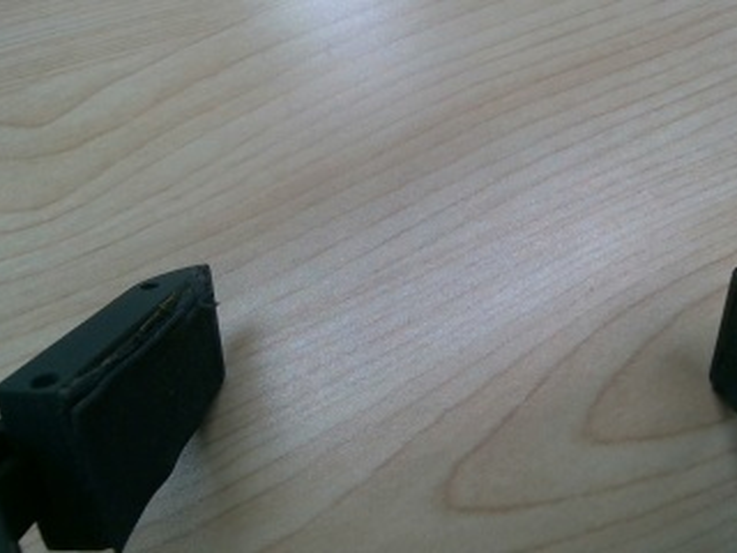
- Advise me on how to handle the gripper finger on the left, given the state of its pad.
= Avoid pulling or scraping the pad, since its top edge looks frayed and could peel away further.
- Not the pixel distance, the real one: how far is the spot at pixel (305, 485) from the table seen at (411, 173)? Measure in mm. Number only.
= 67
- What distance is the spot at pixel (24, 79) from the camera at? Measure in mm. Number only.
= 134
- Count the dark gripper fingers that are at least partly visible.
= Two fingers
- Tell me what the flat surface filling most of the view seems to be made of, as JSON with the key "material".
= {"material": "wood or wood-look laminate"}
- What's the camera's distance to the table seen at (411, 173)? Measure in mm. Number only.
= 112
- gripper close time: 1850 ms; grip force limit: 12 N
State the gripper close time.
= 1850 ms
